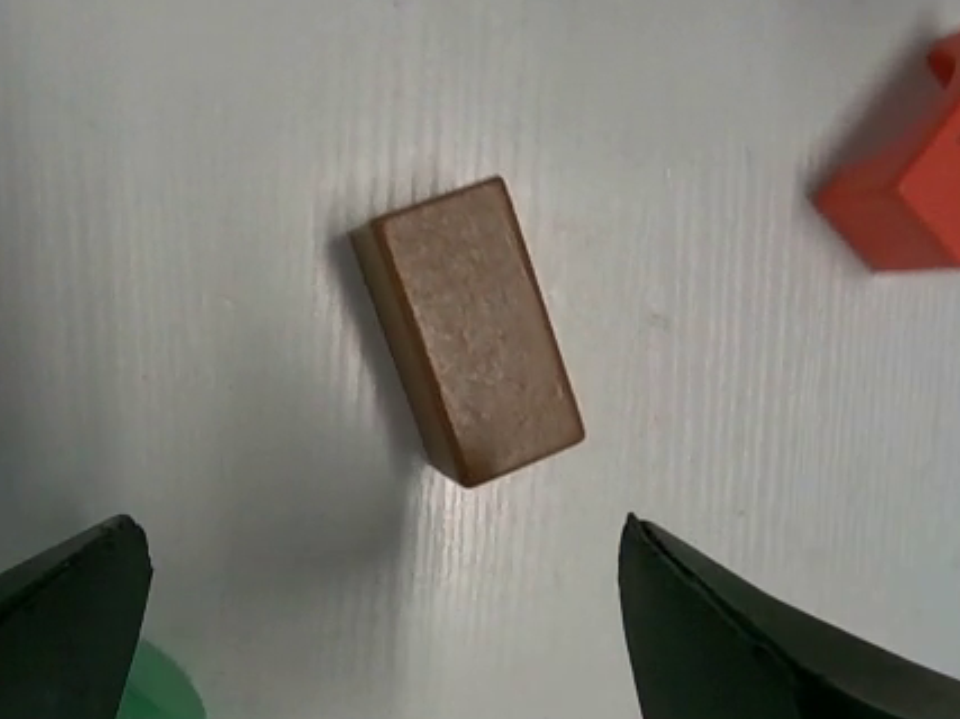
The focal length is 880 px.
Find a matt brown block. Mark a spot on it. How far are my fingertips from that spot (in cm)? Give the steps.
Where the fingertips would meet: pixel (381, 540), depth ≈ 14.9 cm
Matt brown block: pixel (468, 329), depth ≈ 18.4 cm
Ahead = object depth - fingertip depth = 18.4 - 14.9 = 3.5 cm
Right of the fingertips ≈ 1.7 cm
Down from the fingertips ≈ -4.0 cm
Distance = √(ahead² + right² + down²) = √(3.5² + 1.7² + (-4.0)²) = 5.6 cm
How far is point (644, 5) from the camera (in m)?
0.212
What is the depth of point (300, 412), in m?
0.206
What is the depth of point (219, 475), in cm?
20.4
